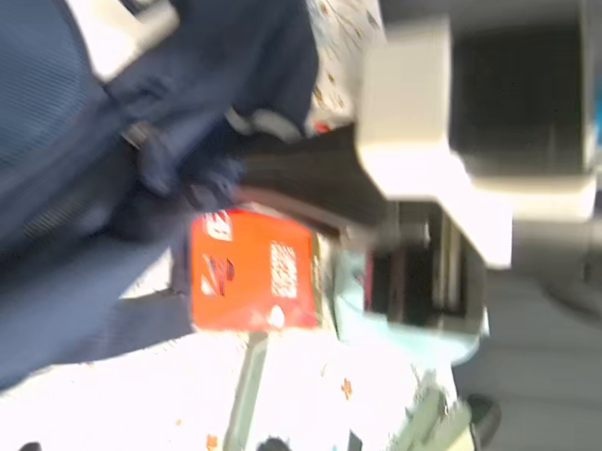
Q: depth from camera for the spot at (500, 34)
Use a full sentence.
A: The depth at the spot at (500, 34) is 12.6cm.
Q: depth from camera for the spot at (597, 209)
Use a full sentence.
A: The depth at the spot at (597, 209) is 21.0cm.
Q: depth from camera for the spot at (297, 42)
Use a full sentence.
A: The depth at the spot at (297, 42) is 30.8cm.
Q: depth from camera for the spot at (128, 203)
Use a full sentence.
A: The depth at the spot at (128, 203) is 17.7cm.
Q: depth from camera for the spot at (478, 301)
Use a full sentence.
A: The depth at the spot at (478, 301) is 20.8cm.
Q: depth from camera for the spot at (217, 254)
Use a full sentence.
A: The depth at the spot at (217, 254) is 35.7cm.
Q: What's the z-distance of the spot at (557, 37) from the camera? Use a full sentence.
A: Looking through the camera, the spot at (557, 37) is about 12.3cm away.
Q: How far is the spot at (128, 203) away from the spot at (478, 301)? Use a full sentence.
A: The distance separating the spot at (128, 203) and the spot at (478, 301) is roughly 12.3cm.
